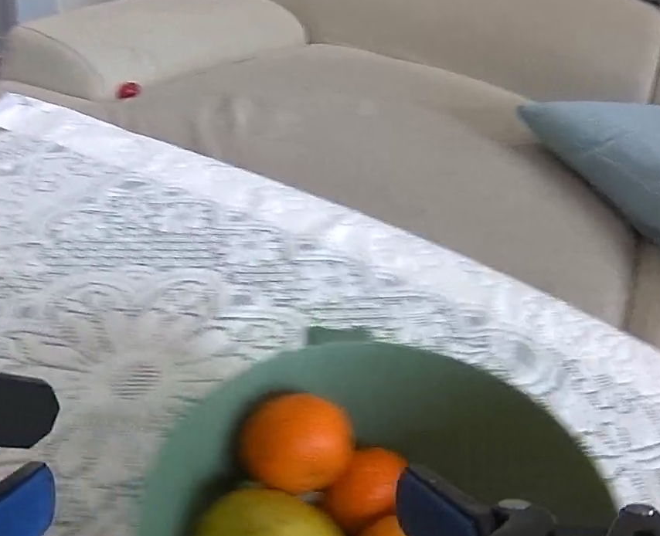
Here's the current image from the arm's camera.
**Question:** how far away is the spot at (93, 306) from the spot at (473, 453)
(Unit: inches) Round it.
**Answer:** 11

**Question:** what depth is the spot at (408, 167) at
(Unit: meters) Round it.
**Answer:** 0.65

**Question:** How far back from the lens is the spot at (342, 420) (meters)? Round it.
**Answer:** 0.25

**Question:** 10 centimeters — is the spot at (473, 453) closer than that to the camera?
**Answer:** Nope

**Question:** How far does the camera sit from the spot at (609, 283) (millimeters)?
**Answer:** 563

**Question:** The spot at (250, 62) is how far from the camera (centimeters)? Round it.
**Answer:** 96

